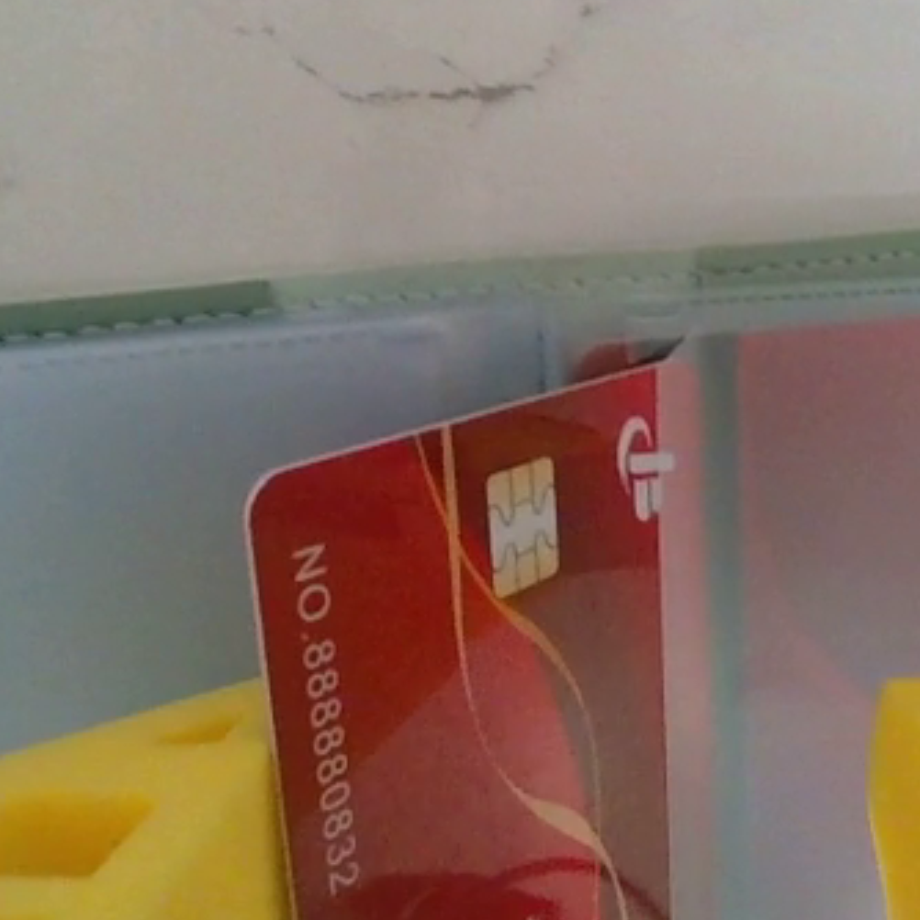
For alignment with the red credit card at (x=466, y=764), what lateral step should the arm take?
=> 1.1 cm to the left, roughly.
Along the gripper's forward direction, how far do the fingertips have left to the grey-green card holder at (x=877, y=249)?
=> Close to 4.9 cm.
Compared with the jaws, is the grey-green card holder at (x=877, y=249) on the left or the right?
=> Hmm, right.
